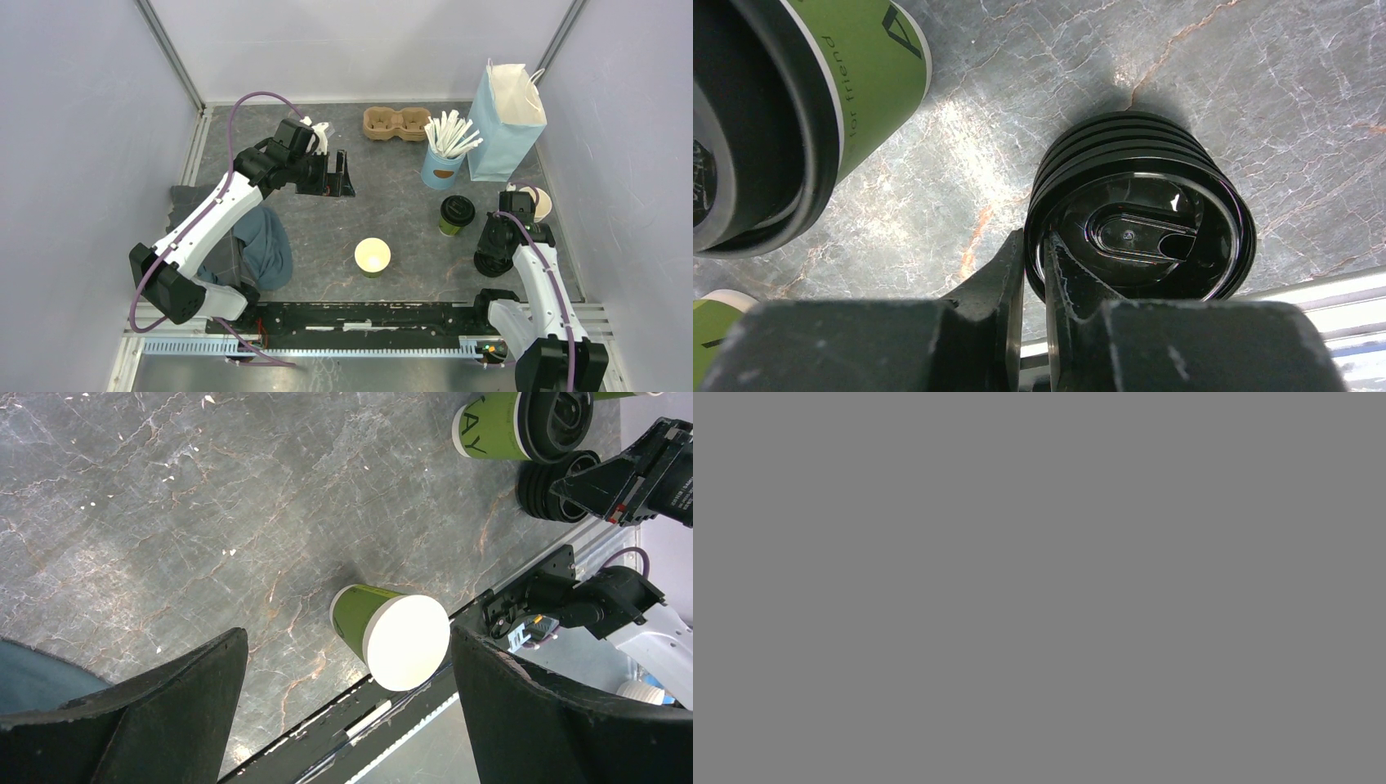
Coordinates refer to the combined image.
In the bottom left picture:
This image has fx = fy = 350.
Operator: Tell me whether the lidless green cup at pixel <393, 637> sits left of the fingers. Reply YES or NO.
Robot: NO.
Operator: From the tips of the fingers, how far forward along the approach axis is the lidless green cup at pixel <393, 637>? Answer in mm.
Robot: Around 78 millimetres.
